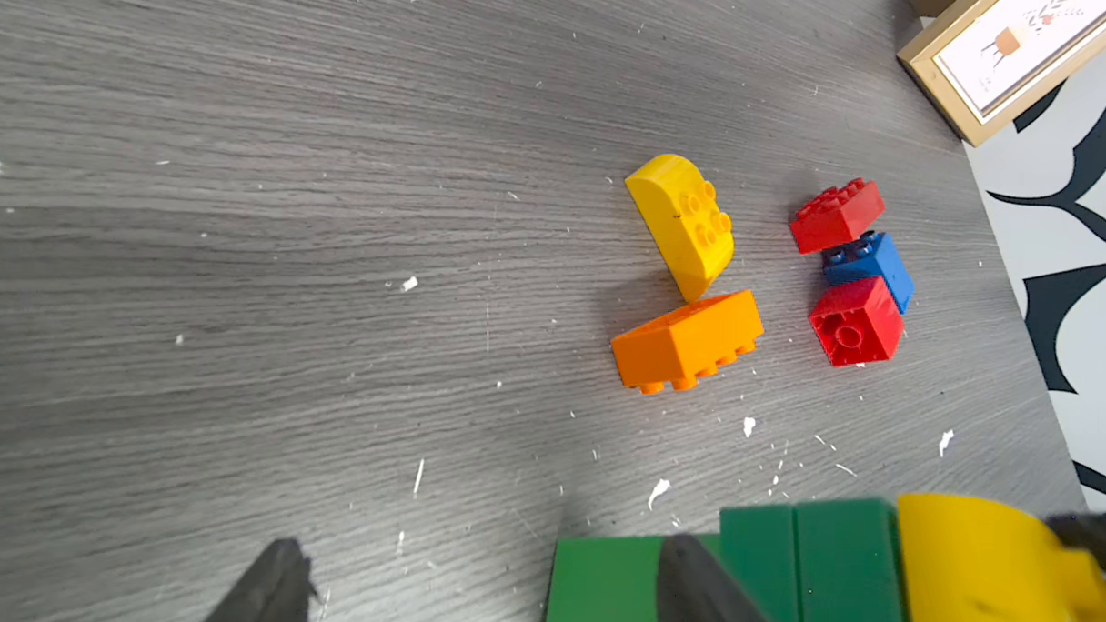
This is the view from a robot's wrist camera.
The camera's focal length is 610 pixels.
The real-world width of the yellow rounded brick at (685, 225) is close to 3 cm.
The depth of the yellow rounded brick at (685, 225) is 27 cm.
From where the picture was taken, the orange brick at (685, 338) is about 23 cm away.
